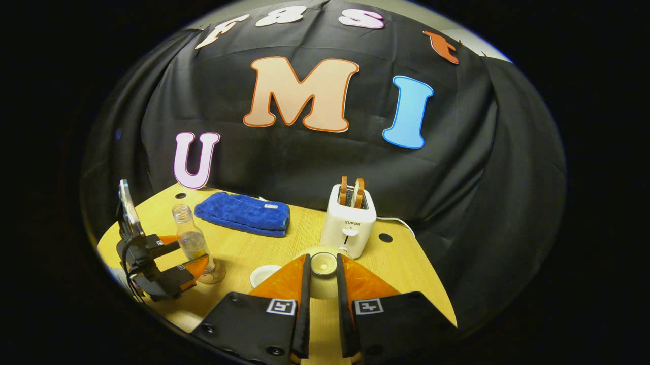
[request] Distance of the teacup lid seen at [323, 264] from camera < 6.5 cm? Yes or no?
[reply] No
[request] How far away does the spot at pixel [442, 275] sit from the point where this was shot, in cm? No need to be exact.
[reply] 56 cm
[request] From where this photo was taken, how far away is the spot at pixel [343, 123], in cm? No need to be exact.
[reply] 52 cm
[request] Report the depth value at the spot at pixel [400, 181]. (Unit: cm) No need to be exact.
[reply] 56 cm
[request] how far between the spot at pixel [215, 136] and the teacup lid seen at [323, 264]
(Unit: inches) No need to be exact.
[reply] 28 in
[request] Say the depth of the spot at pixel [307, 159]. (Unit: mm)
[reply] 598 mm
